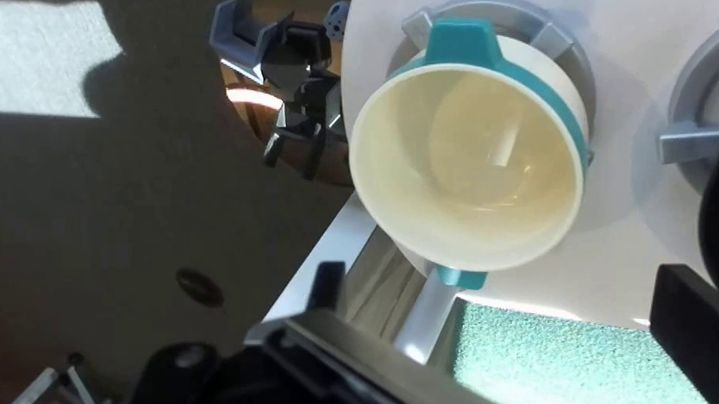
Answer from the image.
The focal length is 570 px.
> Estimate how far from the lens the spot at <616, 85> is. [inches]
12.6 inches
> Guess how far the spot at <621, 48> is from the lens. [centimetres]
30.8 centimetres
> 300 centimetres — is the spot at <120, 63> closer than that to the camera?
yes
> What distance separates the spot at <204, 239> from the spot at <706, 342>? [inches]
82.5 inches
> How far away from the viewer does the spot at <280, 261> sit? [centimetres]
202.0 centimetres
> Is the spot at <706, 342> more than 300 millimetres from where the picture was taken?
no
